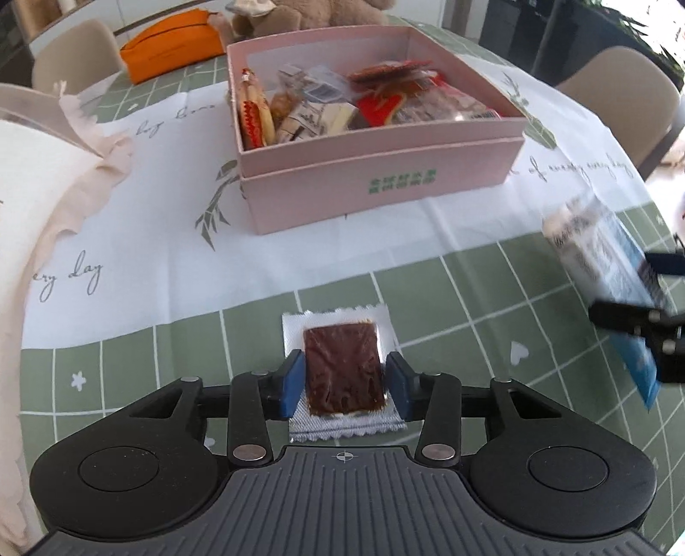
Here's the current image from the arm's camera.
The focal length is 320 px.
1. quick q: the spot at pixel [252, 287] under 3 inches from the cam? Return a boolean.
False
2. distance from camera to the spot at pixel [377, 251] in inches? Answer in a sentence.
Along the camera's viewing axis, the spot at pixel [377, 251] is 7.8 inches out.
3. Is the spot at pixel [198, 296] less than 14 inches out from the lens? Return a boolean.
True
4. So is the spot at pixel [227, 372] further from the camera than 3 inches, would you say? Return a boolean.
True
